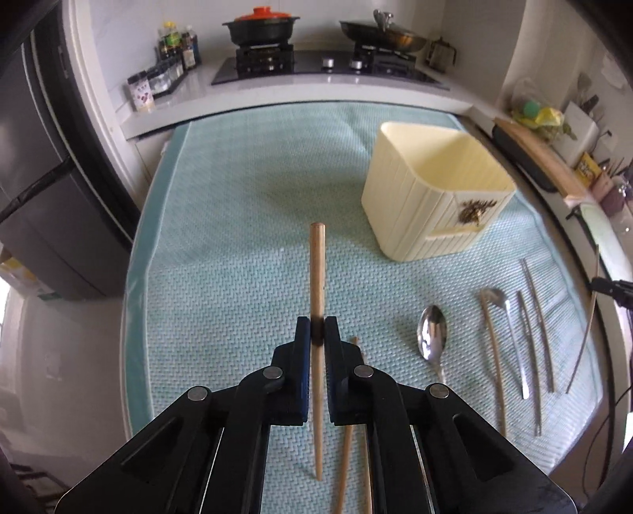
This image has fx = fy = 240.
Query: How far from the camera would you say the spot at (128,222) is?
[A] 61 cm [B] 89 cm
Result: A
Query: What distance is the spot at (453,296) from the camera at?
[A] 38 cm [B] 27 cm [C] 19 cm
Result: B
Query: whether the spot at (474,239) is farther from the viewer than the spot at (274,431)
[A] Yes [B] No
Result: A
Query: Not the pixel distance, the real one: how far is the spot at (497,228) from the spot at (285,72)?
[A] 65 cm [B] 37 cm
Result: A
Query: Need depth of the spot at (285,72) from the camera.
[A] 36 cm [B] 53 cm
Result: B
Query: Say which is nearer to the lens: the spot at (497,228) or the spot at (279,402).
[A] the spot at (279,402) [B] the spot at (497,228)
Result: A
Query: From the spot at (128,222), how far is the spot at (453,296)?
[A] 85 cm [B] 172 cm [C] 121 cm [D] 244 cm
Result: A
